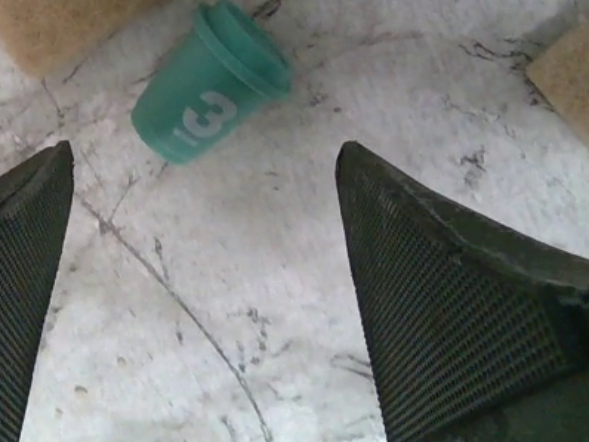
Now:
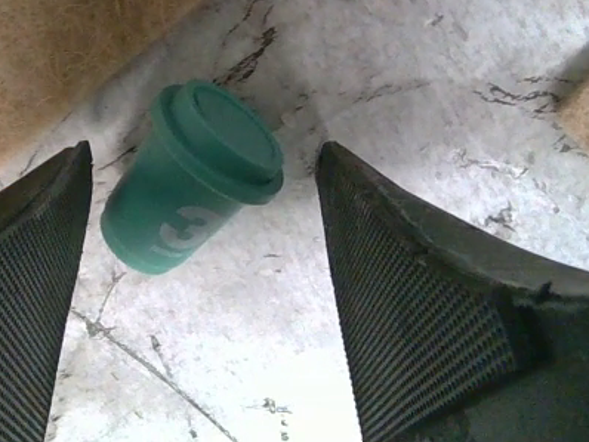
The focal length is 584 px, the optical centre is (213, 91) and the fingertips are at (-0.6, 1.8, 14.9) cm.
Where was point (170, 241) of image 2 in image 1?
[190, 126]
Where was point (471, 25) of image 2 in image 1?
out of view
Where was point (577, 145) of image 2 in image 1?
[544, 100]
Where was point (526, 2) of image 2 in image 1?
out of view
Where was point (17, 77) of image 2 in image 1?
out of view
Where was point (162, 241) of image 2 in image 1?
[183, 125]
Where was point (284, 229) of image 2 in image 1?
[286, 151]
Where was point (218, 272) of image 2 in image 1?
[222, 185]
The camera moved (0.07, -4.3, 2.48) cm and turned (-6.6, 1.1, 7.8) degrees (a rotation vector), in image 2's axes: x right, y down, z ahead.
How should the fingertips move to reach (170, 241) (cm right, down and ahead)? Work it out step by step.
Match in image 1: (190, 126)
Lens distortion: small
With the camera's turn undone = (190, 126) rotated by (6.6, -1.1, -7.8) degrees = (179, 62)
Shift in y = 62 - 241 = -179 px
Pixels from centre = 62 - 91 = -29 px
Depth = (focal length * move down - pixels from centre * move ahead) / shift = (584 * (-4.3) - (-29) * 2.48) / (-179) = (-2511.2 - (-71.92)) / (-179) = -2439.28 / (-179) = 13.6 cm
Right of the camera = (x - centre x) * depth / focal length = (170 - 213) * 13.6 / 584 = -1.0 cm
Down from the camera = (y - centre y) * depth / focal length = (241 - 91) * 13.6 / 584 = 3.5 cm
Offset = (right, down, depth) - fingertips = (-1.0, 3.5, 13.6) - (-0.6, 1.8, 14.9) = (-0.4, 1.7, -1.3) cm
Would closing now pinch that exact spot? yes
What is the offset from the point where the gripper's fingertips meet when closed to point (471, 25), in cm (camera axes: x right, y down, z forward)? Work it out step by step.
Match in image 1: out of view, so can't triangulate
Depth by eye ≈ 14.4 cm
Right of the camera = (x - centre x) * depth / focal length = (471 - 213) * 14.4 / 584 = 6.4 cm
Down from the camera = (y - centre y) * depth / focal length = (25 - 91) * 14.4 / 584 = -1.6 cm
Offset = (right, down, depth) - fingertips = (6.4, -1.6, 14.4) - (-0.6, 1.8, 14.9) = (7.0, -3.4, -0.5) cm
Would closing now pinch that exact spot? no
